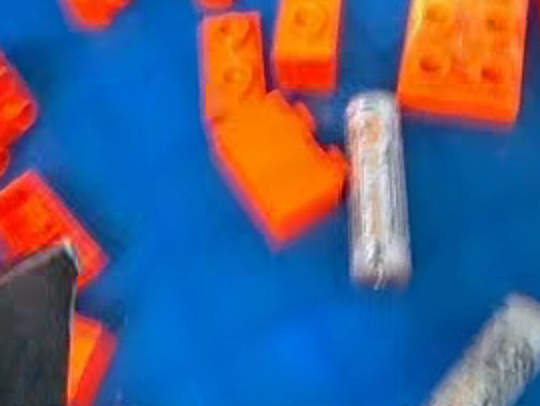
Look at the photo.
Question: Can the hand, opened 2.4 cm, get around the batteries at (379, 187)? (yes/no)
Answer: yes

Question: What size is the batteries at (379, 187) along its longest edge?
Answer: 5.0 cm

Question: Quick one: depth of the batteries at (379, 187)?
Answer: 19.2 cm

